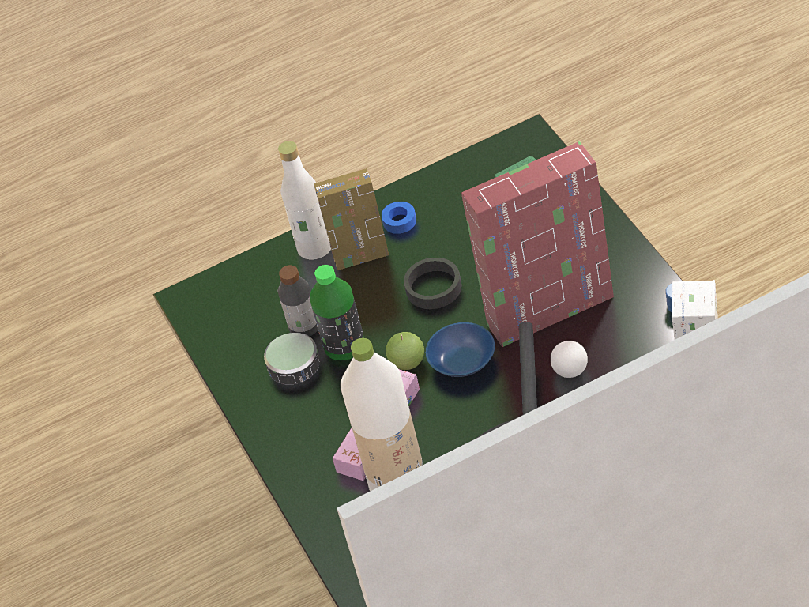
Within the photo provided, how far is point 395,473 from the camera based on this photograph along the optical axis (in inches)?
124.30

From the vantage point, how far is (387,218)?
3.586 metres

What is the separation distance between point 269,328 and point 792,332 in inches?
41.58

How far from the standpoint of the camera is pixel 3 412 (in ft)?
14.099

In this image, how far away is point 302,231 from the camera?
11.572ft

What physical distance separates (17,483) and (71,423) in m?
0.166

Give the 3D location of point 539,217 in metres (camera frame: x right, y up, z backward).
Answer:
(0.203, 0.128, -3.222)

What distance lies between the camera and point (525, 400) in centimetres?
323.9

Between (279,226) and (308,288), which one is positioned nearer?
(308,288)

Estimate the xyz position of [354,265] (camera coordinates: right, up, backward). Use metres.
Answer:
(-0.083, 0.063, -3.550)

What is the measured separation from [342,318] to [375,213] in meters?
0.220

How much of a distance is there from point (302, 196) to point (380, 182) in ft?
3.618

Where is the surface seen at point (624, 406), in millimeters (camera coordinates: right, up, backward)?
(271, -127, -2644)

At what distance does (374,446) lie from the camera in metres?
3.110

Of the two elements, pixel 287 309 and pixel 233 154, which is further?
pixel 233 154

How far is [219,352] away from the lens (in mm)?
3470

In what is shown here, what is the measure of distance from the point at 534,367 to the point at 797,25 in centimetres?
171.0

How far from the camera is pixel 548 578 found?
280.8cm

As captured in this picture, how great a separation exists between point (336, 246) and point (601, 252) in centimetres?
45.4

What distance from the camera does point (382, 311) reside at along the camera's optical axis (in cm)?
347.3

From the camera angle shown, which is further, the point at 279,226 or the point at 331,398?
the point at 279,226
